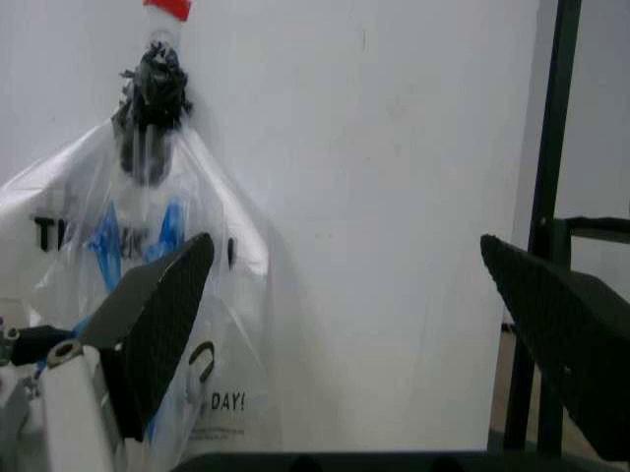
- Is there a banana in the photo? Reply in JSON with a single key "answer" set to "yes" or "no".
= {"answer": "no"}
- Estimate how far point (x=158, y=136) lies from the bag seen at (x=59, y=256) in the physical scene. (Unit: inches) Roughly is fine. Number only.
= 6
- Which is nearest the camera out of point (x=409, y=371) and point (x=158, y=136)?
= point (x=158, y=136)
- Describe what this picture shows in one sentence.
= A gripper with dark fingers is in front of a plain white surface, with clear and white plastic bags hanging at the left and a dark frame at the right.
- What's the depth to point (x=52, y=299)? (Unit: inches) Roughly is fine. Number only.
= 15
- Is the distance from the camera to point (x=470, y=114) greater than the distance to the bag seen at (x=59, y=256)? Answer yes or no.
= Yes
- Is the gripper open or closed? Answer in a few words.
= It is open.
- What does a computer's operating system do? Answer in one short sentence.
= It manages the computer's hardware and lets programs run.
